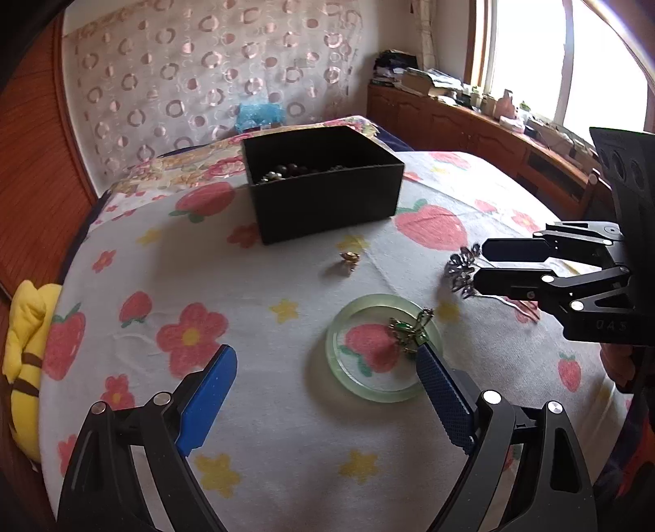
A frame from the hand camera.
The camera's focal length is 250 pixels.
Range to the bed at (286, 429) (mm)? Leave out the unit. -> 113
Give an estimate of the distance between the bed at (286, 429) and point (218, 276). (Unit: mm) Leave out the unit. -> 123
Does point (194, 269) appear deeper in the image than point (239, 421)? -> Yep.
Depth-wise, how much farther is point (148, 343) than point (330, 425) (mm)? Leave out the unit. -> 24
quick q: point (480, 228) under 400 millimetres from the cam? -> Yep.
